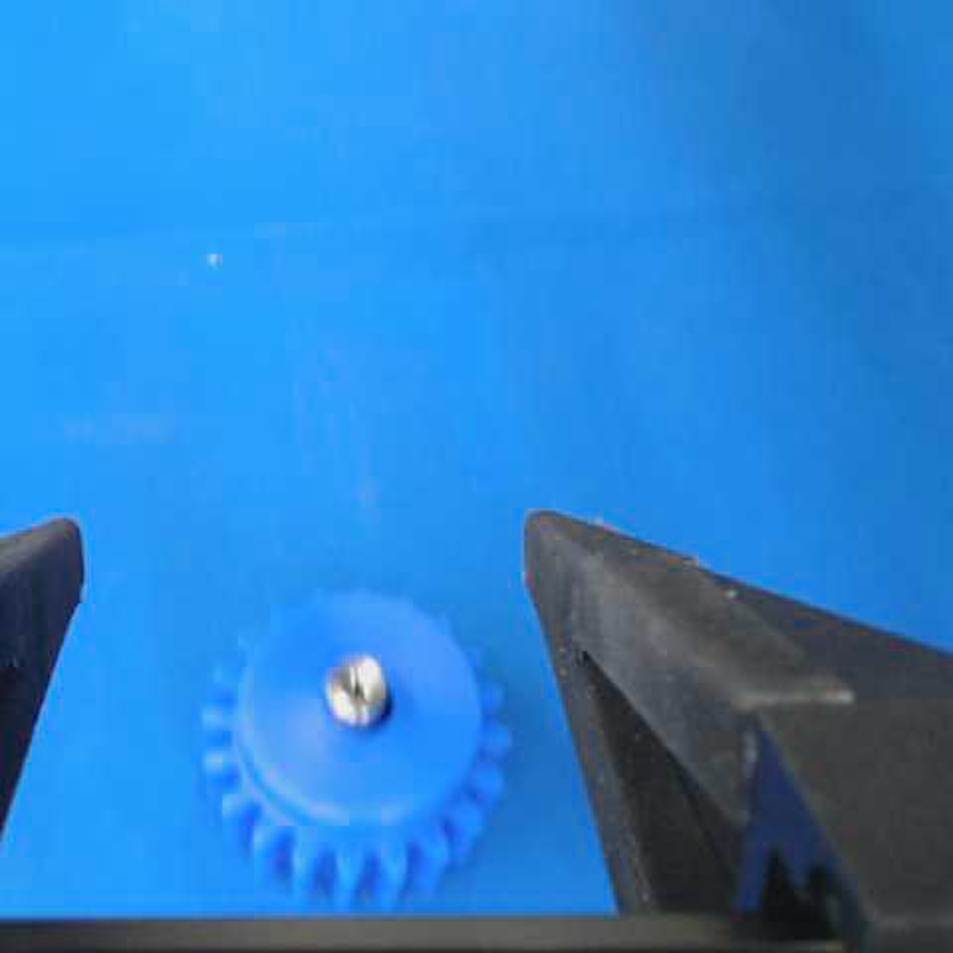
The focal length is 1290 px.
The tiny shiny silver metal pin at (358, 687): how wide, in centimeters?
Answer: 1.2
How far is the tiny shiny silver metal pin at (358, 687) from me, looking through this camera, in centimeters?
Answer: 24.9
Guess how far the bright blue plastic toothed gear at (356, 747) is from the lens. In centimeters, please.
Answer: 24.8
